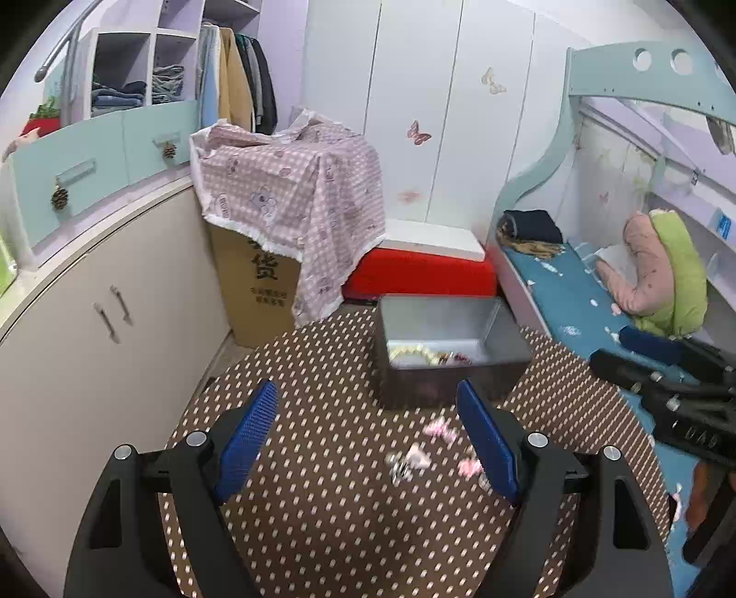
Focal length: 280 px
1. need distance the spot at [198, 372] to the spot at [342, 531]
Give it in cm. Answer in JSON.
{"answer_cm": 100.7}
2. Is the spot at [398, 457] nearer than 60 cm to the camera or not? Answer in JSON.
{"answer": true}
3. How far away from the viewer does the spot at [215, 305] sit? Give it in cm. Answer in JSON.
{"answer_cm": 103.1}
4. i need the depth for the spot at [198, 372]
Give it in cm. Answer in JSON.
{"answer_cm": 93.8}
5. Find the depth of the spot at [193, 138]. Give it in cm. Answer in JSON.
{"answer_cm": 66.6}
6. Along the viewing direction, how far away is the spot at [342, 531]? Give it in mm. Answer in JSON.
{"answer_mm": 166}
